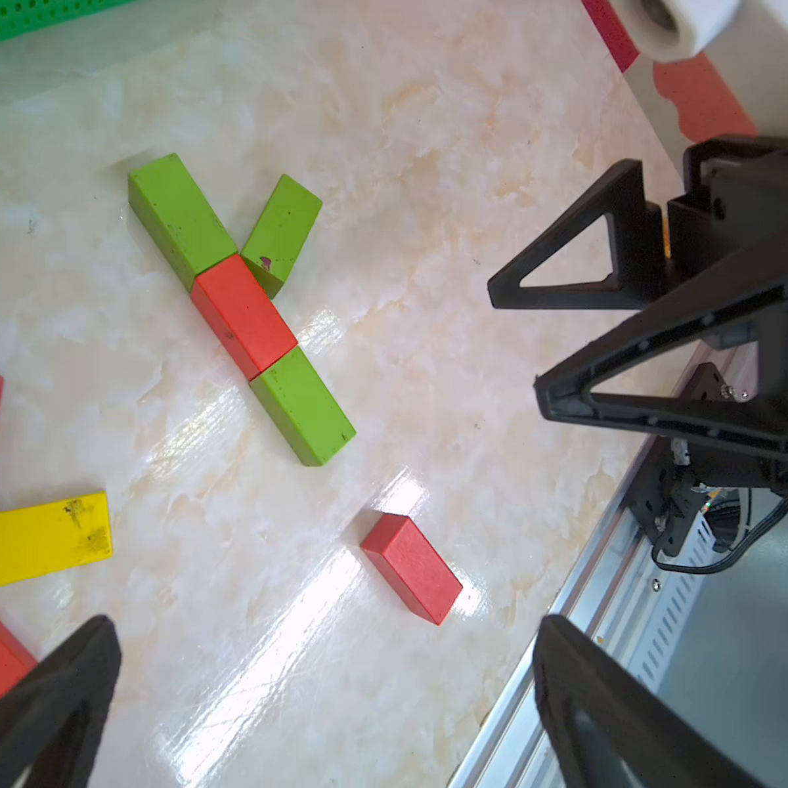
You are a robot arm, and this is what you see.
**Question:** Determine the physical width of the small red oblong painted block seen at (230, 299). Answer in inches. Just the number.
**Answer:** 1.4

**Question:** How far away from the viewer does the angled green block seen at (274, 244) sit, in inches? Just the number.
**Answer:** 10.2

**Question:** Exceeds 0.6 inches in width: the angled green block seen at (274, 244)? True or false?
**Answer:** True

